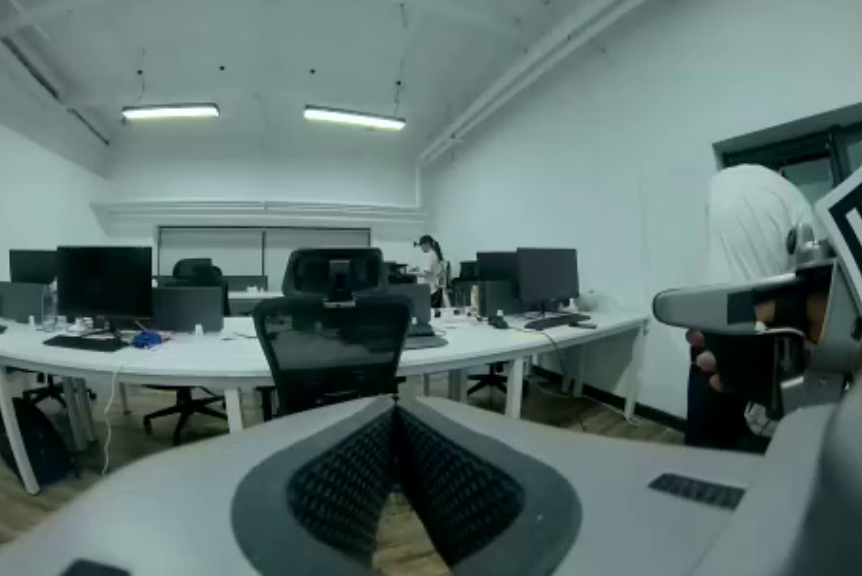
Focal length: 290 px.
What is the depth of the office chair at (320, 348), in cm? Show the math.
Actual size ≈ 47.3 cm
Opposite edges: (266, 359), (405, 332)
Apparent size = sqrt((405 - 266)^2 + (359 - 332)^2) = 142 px
Distance = focal length * actual size / apparent size = 290 * 47.3 / 142 = 96.6 cm
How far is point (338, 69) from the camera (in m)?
3.098
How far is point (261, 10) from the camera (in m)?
2.103
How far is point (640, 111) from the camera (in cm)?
162.5
